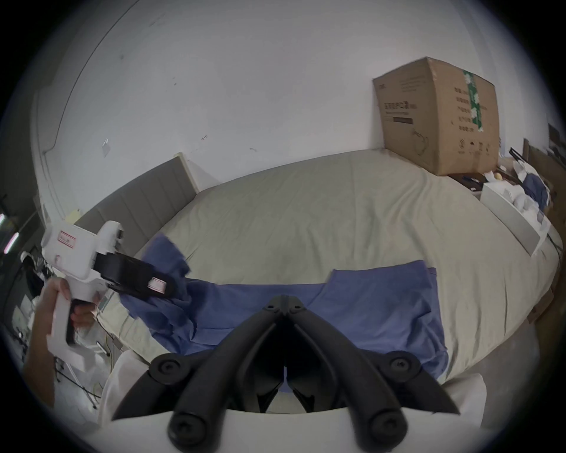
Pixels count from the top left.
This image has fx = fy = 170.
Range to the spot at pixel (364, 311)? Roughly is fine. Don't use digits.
eight inches
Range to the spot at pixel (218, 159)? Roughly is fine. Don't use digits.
forty-five inches
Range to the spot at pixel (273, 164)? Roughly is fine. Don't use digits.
forty-five inches
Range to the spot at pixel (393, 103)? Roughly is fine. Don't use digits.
twenty-four inches
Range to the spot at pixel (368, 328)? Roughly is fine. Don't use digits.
seven inches
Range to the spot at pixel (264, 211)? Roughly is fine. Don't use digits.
twenty-three inches
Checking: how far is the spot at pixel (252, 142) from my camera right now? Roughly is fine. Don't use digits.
forty-two inches
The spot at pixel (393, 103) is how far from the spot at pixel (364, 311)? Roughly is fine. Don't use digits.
forty inches
